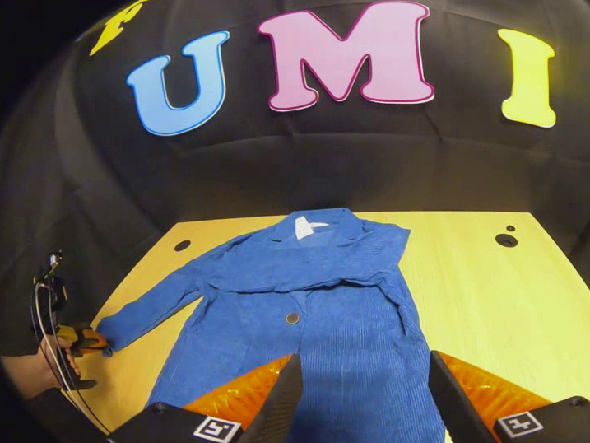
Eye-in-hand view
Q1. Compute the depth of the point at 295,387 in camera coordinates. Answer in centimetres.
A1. Along the camera's viewing axis, the point at 295,387 is 11.8cm out.

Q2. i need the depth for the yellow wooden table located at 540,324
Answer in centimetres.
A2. Looking through the camera, the yellow wooden table located at 540,324 is about 23.2cm away.

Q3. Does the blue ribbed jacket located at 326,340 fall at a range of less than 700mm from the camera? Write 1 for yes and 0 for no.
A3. 1

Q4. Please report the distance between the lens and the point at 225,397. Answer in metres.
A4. The point at 225,397 lies at roughly 0.090m from the camera.

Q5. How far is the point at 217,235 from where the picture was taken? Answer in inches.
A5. The point at 217,235 is at a depth of 27.7in.

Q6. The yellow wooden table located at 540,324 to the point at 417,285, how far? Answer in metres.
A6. distance from the yellow wooden table located at 540,324 to the point at 417,285 is roughly 0.223m

